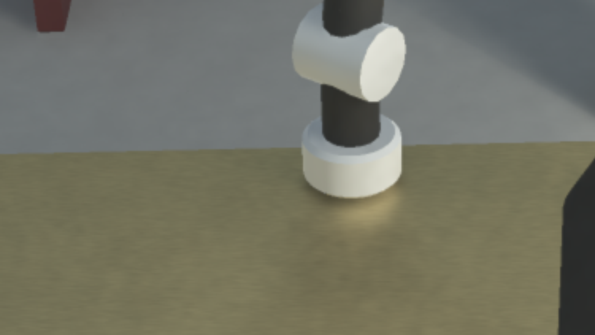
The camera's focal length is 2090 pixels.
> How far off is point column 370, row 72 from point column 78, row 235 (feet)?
0.7 feet
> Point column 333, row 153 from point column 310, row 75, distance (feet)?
0.2 feet
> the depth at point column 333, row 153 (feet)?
4.7 feet
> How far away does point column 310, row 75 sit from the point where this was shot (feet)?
4.6 feet
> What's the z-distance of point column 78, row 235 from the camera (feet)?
4.6 feet
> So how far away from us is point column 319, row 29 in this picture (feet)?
4.6 feet
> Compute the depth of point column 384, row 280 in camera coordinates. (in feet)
4.5 feet
